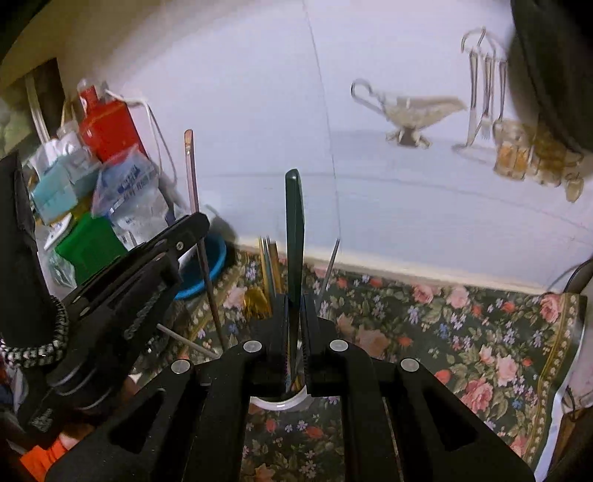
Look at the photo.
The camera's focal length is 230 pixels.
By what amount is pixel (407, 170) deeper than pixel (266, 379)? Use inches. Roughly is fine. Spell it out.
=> Seven inches
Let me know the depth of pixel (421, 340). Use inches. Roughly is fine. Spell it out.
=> Twelve inches
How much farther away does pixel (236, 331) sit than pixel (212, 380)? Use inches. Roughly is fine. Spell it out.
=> Thirteen inches
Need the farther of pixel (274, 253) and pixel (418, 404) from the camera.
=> Pixel (274, 253)
